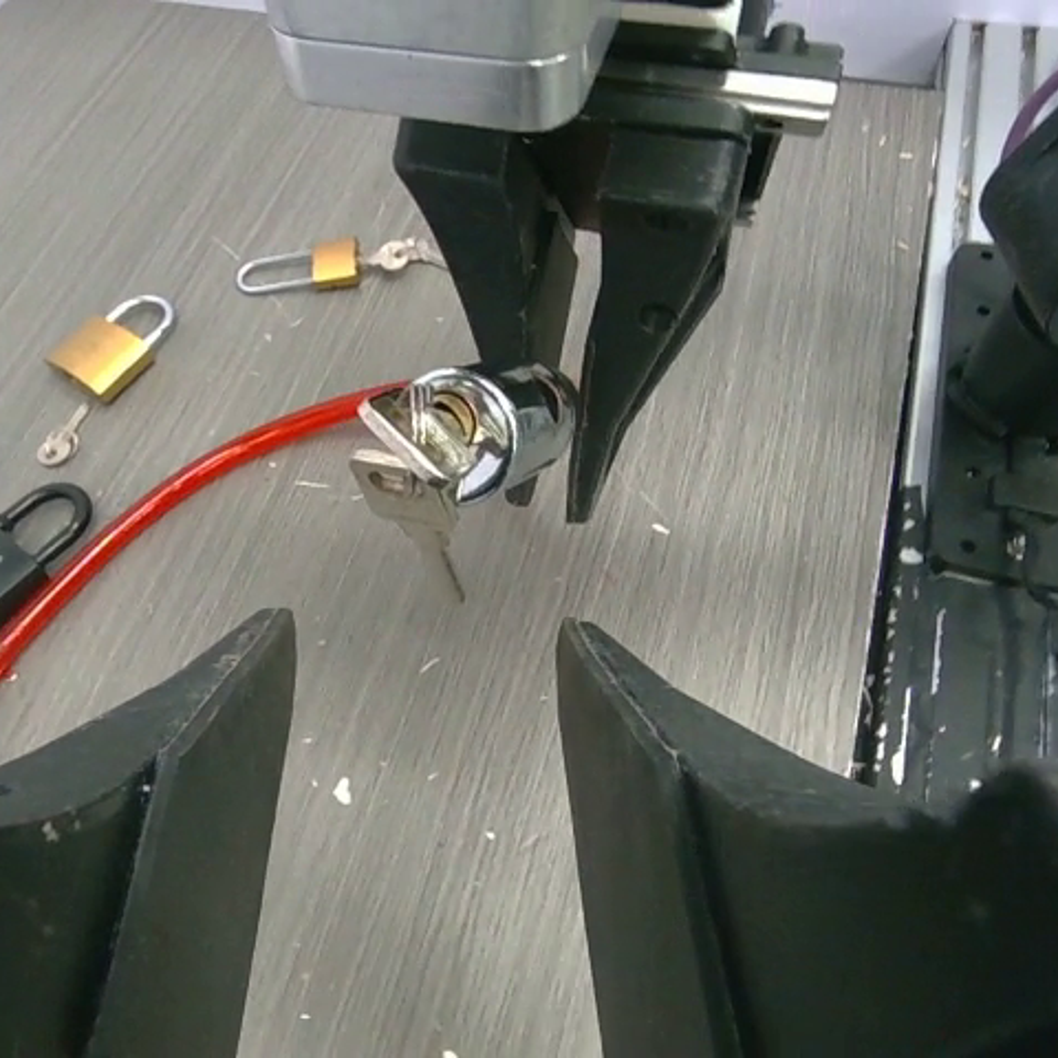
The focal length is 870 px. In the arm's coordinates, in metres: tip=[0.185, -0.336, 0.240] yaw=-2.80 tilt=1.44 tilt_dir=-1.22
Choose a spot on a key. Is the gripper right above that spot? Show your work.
Key: pixel (406, 501)
Spot straight below the gripper: (489, 877)
Error right in the picture ≈ -0.002 m
Error up in the picture ≈ 0.021 m
Picture right, in the arm's axes = (cos(yaw), sin(yaw)) = (cos(-2.80), sin(-2.80)) = (-0.942, -0.335)
Picture up, in the arm's axes = (-sin(yaw), cos(yaw)) = (0.335, -0.942)
Move = error right × picture right + error up × picture up = -0.002 × (-0.942, -0.335) + 0.021 × (0.335, -0.942) = (0.009, -0.019) m
New position = tip + move = (0.185, -0.336) + (0.009, -0.019) = (0.194, -0.355) m
Distance to move = √(0.009² + (-0.019)²) = 0.021 m
Lined up (within 0.02 m)? 0.021 ≥ 0.02, so no
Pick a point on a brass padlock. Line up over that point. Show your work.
Brass padlock: pixel (104, 358)
Spot straight below the gripper: (489, 877)
Error right in the picture ≈ -0.199 m
Error up in the picture ≈ 0.264 m
Picture right, in the arm's axes = (cos(yaw), sin(yaw)) = (cos(-2.80), sin(-2.80)) = (-0.942, -0.335)
Picture up, in the arm's axes = (-sin(yaw), cos(yaw)) = (0.335, -0.942)
Move = error right × picture right + error up × picture up = -0.199 × (-0.942, -0.335) + 0.264 × (0.335, -0.942) = (0.276, -0.182) m
New position = tip + move = (0.185, -0.336) + (0.276, -0.182) = (0.461, -0.518) m
Distance to move = √(0.276² + (-0.182)²) = 0.331 m
Lined up before moving (within 0.02 m)? 0.331 ≥ 0.02, so no
